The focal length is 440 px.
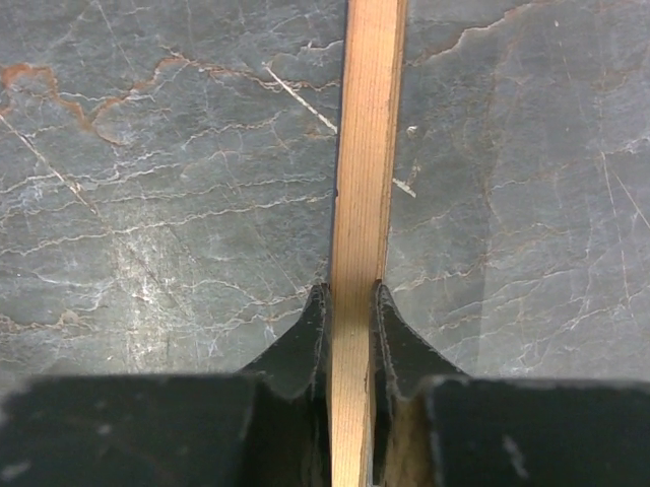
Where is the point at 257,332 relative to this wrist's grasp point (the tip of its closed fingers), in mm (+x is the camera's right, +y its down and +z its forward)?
(-35, 16, 17)

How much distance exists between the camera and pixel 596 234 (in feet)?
0.539

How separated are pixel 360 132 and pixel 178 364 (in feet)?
0.352

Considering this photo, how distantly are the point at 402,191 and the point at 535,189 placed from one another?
0.169ft

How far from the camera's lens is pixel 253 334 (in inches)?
6.53

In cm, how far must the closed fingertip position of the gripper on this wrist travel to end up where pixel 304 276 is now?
2.3

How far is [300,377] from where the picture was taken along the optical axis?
0.074m

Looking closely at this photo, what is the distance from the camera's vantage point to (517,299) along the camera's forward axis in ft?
0.550

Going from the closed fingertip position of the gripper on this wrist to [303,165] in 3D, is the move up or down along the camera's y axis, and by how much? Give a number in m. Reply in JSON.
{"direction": "up", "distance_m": 0.045}

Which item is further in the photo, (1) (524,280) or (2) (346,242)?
(1) (524,280)

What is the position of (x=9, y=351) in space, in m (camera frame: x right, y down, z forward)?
(-0.112, 0.038, 0.164)

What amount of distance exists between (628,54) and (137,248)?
0.627 feet

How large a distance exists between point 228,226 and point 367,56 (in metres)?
0.075

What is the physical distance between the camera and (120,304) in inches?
6.38

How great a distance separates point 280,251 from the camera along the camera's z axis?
0.161 metres

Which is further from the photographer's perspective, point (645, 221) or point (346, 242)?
point (645, 221)

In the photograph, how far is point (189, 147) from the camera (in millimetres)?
154

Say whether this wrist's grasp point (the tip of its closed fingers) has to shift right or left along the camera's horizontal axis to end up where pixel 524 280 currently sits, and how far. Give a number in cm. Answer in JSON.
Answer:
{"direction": "right", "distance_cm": 6.8}

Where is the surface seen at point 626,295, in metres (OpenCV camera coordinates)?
(0.123, 0.021, 0.169)

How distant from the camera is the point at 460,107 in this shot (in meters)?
0.154

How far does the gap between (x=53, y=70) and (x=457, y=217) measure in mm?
145

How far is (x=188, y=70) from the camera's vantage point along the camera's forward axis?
0.149 metres

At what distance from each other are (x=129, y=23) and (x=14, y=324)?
0.111 meters

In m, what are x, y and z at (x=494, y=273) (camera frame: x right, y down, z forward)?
(0.066, 0.012, 0.165)
